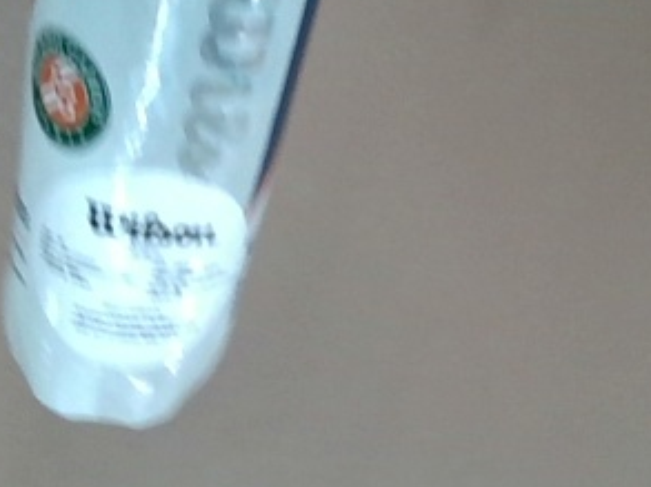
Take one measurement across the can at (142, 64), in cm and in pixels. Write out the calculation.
Actual span ≈ 6.7 cm
Edge pixels: (28, 53), (296, 79)
Apparent span = √((296 − 28)² + (79 − 53)²) = 269 px
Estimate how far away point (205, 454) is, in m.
0.395
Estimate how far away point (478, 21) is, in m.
0.282
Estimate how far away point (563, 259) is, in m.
0.346
